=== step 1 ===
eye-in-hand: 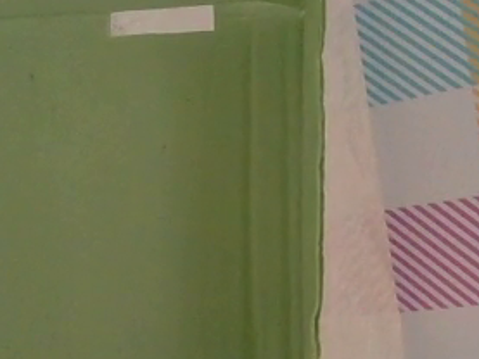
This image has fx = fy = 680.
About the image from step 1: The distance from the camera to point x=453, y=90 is 21 inches.
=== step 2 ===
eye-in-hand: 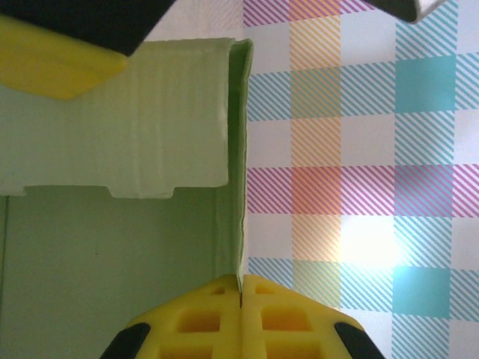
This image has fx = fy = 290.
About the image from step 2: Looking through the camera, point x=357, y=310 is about 21 inches away.
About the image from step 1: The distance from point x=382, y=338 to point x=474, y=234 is 5 inches.
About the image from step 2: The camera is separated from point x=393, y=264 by 20 inches.
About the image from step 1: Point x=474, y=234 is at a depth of 21 inches.
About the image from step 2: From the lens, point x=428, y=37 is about 19 inches away.
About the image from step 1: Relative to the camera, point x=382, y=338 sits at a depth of 19 inches.
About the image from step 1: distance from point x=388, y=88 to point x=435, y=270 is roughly 6 inches
